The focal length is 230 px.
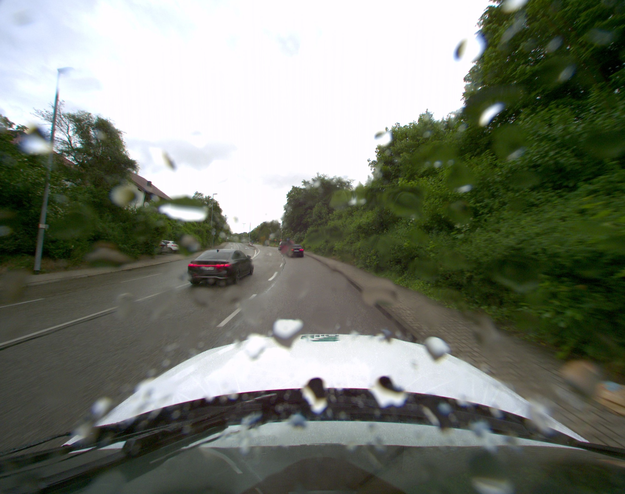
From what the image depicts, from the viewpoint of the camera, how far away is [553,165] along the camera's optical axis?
15.9ft

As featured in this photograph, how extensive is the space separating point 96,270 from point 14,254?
3.10m

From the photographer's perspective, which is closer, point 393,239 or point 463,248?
point 463,248

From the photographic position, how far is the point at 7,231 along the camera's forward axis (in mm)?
10511

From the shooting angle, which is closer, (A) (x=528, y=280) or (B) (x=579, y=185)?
(A) (x=528, y=280)

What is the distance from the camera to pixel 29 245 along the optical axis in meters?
11.4

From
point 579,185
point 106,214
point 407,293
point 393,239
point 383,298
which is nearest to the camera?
point 579,185

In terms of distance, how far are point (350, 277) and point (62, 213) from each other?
15.7 metres

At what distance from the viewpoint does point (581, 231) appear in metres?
3.03

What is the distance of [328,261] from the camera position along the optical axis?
20.1 meters

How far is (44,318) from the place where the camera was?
5.18 metres

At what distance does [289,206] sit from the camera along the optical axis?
6019cm

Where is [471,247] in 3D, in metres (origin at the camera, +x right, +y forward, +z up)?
(3.38, 5.10, -0.04)

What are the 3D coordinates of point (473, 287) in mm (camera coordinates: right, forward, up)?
(3389, 5070, -898)

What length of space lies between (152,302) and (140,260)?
16.0 m

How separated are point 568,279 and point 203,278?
345 inches

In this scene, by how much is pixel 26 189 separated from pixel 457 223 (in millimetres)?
17885

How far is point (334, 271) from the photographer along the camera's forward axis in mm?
13690

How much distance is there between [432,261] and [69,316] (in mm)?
8937

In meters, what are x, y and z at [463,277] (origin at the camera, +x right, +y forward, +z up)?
(3.42, 5.45, -0.73)

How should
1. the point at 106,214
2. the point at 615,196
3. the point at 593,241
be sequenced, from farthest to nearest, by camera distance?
the point at 106,214 > the point at 615,196 > the point at 593,241

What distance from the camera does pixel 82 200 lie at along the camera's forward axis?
1500cm

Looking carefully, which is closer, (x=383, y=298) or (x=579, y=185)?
(x=579, y=185)
